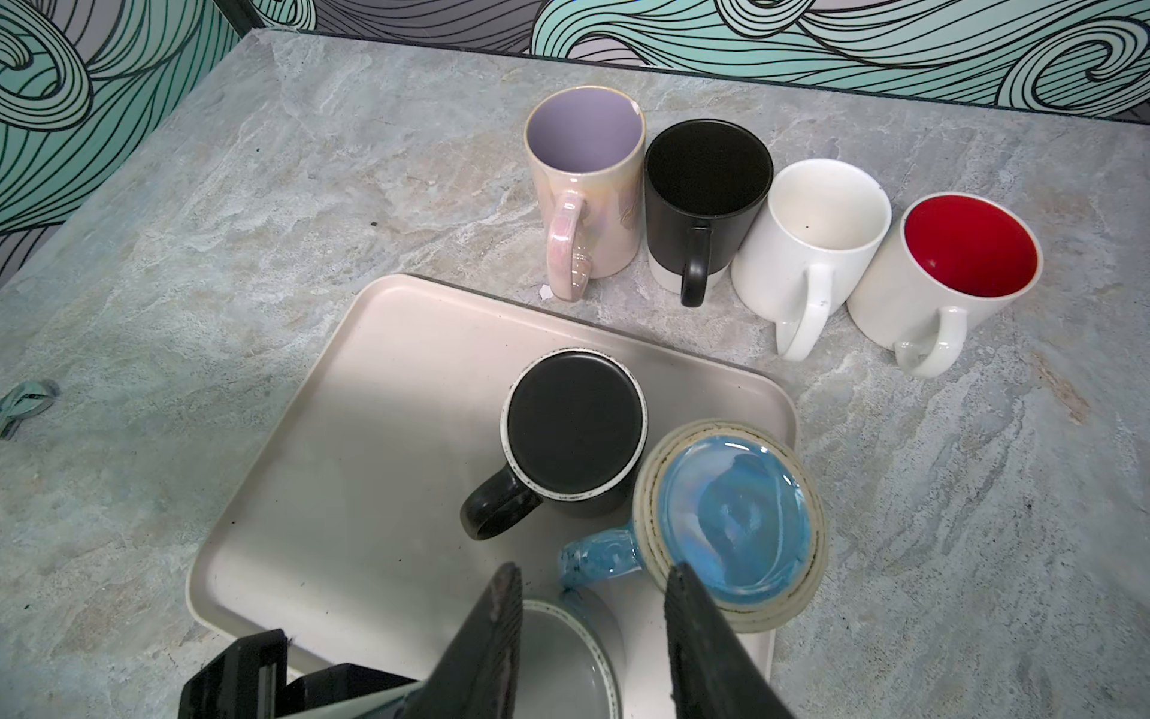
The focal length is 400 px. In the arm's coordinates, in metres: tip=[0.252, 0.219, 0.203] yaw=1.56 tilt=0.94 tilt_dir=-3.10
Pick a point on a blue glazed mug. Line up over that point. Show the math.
Blue glazed mug: at (734, 529)
Spot straight below the gripper: (602, 582)
Offset right in the picture ~ 0.058 m
Offset up in the picture ~ 0.021 m
Picture right, in the arm's axes = (cos(yaw), sin(yaw)) = (cos(1.56), sin(1.56)) = (0.011, 1.000)
Picture up, in the arm's axes = (-sin(yaw), cos(yaw)) = (-1.000, 0.011)
Move = offset right * picture right + offset up * picture up = 0.058 * (0.011, 1.000) + 0.021 * (-1.000, 0.011) = (-0.020, 0.058) m
Goal = tip + move = (0.252, 0.219) + (-0.020, 0.058) = (0.232, 0.277) m
Length of the move = sqrt((-0.020)**2 + 0.058**2) = 0.061 m
Already lined up (within 0.02 m)? 0.061 >= 0.02, so no
